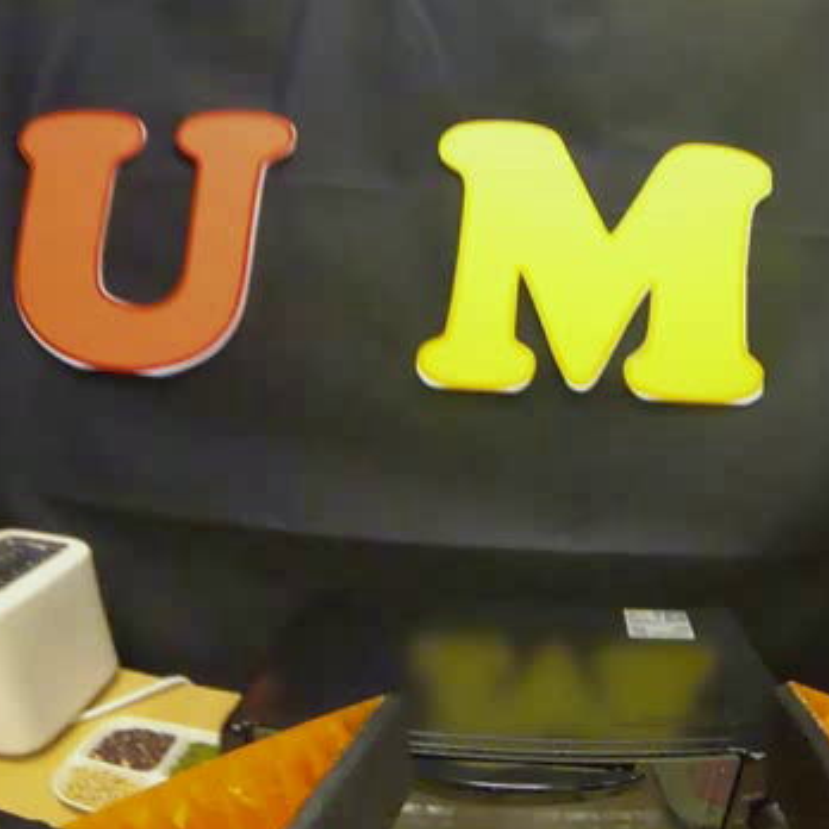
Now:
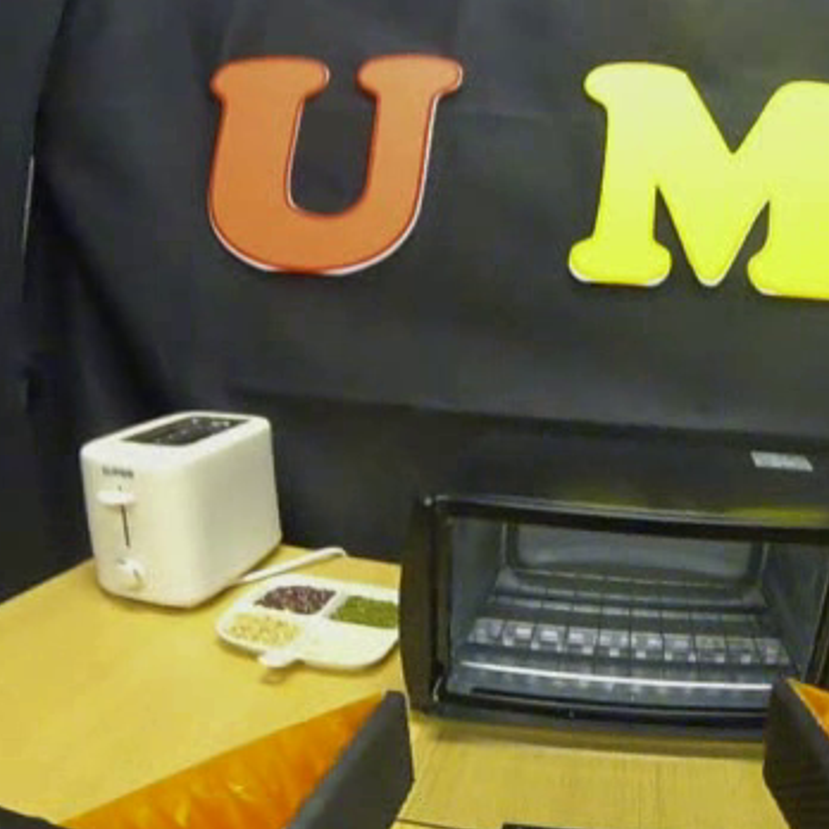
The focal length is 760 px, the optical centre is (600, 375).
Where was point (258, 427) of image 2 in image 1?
[77, 555]
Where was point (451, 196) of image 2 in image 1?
[283, 283]
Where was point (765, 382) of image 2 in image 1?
[644, 495]
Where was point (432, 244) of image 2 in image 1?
[263, 340]
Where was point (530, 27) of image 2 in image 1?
[378, 76]
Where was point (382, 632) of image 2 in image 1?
hidden
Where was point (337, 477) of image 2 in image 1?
[172, 595]
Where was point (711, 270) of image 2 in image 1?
[582, 372]
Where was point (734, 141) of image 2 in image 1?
[612, 218]
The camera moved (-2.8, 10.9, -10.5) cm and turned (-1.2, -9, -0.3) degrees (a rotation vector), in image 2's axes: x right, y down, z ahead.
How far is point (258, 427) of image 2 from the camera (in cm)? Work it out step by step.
Same point in image 1: (77, 555)
Lens distortion: too large to triangulate
Estimated depth: about 70.0 cm
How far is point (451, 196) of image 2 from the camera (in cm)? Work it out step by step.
Same point in image 1: (283, 283)
Lens distortion: too large to triangulate
Estimated depth: about 80.4 cm
